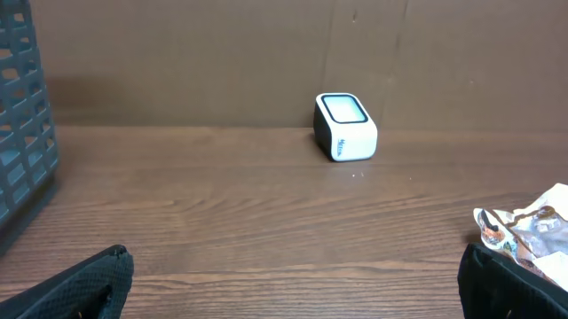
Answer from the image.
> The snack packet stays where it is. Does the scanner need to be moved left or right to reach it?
Right.
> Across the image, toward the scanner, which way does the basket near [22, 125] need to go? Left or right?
Right.
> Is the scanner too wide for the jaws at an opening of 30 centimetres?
No.
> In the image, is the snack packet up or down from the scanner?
Down.
